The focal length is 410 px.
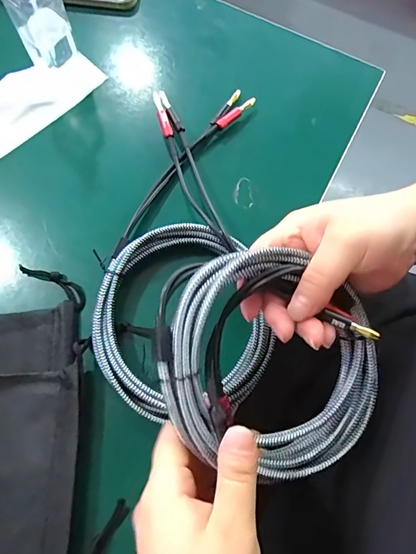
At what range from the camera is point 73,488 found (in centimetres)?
29.5

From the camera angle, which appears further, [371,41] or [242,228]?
[371,41]

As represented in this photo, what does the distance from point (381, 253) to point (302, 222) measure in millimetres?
52

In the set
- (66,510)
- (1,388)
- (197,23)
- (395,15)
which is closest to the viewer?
(66,510)

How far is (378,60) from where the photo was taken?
1.295 m

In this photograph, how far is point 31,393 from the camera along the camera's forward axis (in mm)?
318

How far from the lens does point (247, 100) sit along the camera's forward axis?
377mm

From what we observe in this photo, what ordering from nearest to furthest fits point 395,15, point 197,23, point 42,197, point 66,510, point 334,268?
point 334,268 < point 66,510 < point 42,197 < point 197,23 < point 395,15

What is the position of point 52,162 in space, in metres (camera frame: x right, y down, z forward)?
(-0.142, -0.105, 0.374)

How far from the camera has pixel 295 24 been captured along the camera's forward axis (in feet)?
4.431

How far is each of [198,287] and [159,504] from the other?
11.7 cm

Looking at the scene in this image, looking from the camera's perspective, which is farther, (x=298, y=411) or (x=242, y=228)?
(x=298, y=411)

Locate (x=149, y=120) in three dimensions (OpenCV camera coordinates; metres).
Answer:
(-0.054, -0.144, 0.373)

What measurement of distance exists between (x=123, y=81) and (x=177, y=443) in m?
0.324

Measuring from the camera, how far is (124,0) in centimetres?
40.3

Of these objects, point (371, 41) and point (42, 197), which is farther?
point (371, 41)

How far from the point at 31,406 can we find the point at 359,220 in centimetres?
27.0

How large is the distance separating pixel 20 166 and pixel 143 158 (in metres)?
0.113

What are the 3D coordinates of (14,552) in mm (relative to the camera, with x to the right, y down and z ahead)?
(-130, 185, 290)

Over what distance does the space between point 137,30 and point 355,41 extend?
46.66 inches

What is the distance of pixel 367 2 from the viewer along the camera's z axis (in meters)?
1.253

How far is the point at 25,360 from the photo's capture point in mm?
325

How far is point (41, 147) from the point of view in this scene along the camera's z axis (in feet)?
1.240
